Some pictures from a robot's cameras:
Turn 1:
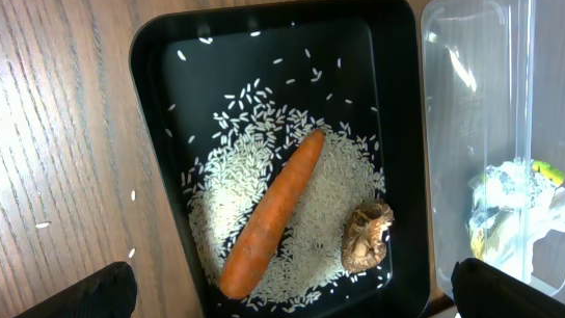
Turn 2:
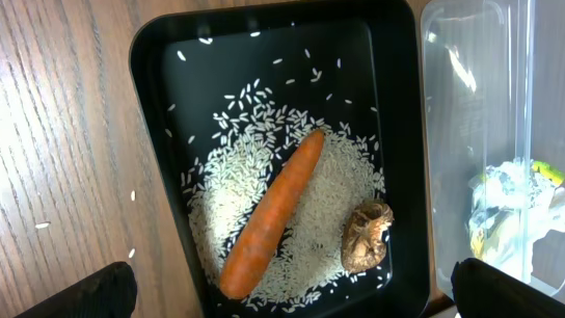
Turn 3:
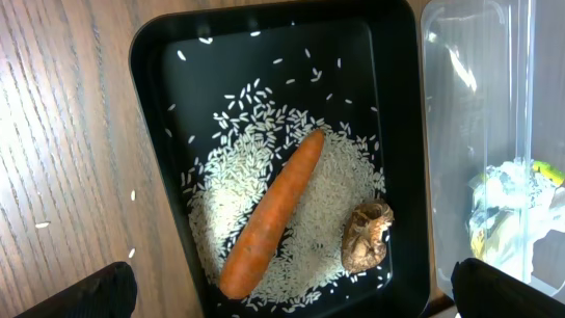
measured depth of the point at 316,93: 0.253 m
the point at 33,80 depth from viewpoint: 0.191 m
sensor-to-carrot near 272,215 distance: 0.236 m
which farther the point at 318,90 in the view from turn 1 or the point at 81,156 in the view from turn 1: The point at 318,90 in the view from turn 1
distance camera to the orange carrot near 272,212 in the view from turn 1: 0.238 m
